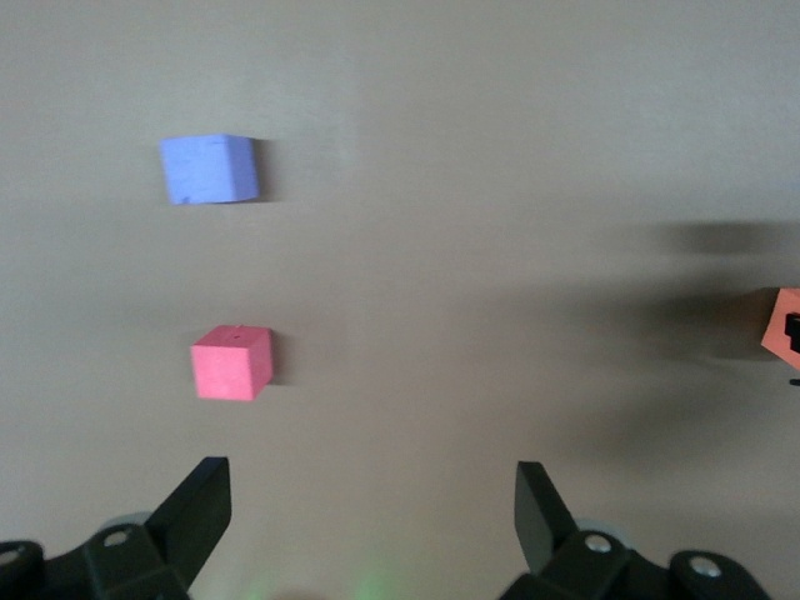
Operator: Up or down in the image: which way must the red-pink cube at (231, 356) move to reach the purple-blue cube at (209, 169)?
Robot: up
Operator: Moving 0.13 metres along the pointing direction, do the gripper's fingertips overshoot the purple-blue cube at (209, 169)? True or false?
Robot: false
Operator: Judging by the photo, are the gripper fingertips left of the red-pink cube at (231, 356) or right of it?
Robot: right
